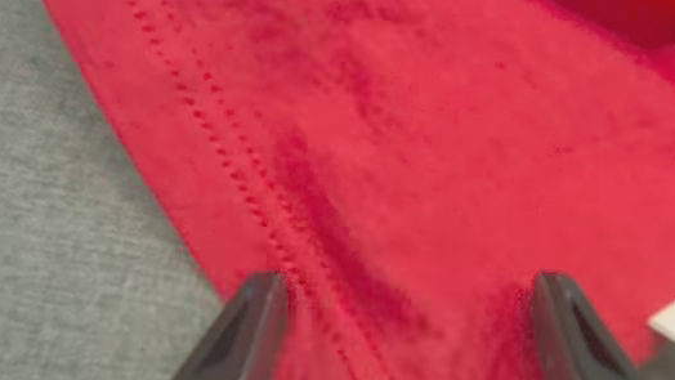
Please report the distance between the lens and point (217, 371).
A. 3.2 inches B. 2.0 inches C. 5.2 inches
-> A. 3.2 inches
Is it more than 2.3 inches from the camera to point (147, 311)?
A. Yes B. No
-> A. Yes
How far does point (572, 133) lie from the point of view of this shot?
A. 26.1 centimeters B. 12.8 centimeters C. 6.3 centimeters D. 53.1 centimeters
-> B. 12.8 centimeters
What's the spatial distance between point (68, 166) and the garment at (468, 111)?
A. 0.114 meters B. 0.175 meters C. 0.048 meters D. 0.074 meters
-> D. 0.074 meters
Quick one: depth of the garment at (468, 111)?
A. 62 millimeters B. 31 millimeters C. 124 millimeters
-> C. 124 millimeters
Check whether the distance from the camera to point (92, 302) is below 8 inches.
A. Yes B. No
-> A. Yes
